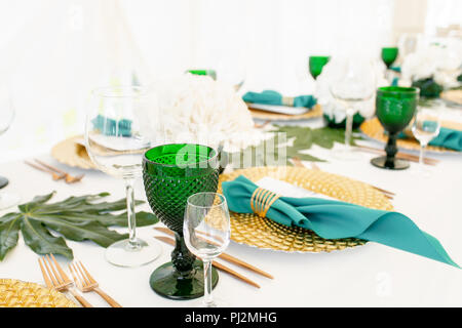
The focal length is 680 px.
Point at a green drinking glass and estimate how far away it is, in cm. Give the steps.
Pixel: (169, 207)
Edge pixels: (178, 144), (180, 297)
Apparent size = sqrt((180 - 178)^2 + (297 - 144)^2) = 153 px
Physical size ≈ 19.1 cm
Distance from the camera = focal length * physical size / apparent size = 680 * 19.1 / 153 = 84.9 cm
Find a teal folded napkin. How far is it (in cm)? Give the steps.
Pixel: (341, 220)
Edge pixels: (224, 192), (458, 265)
Apparent size = sqrt((458 - 224)^2 + (265 - 192)^2) = 245 px
Physical size ≈ 34.0 cm
Distance from the camera = focal length * physical size / apparent size = 680 * 34.0 / 245 = 94.4 cm
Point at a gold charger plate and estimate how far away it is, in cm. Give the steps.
Pixel: (300, 236)
Edge pixels: (232, 221), (384, 197)
Apparent size = sqrt((384 - 232)^2 + (221 - 197)^2) = 154 px
Physical size ≈ 22.5 cm
Distance from the camera = focal length * physical size / apparent size = 680 * 22.5 / 154 = 99.4 cm
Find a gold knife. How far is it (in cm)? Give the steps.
Pixel: (225, 256)
Edge pixels: (154, 227), (273, 277)
Apparent size = sqrt((273 - 154)^2 + (277 - 227)^2) = 129 px
Physical size ≈ 17.4 cm
Distance from the camera = focal length * physical size / apparent size = 680 * 17.4 / 129 = 91.7 cm
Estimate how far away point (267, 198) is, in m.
0.993
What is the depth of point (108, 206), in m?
1.056
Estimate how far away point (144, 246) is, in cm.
94.9
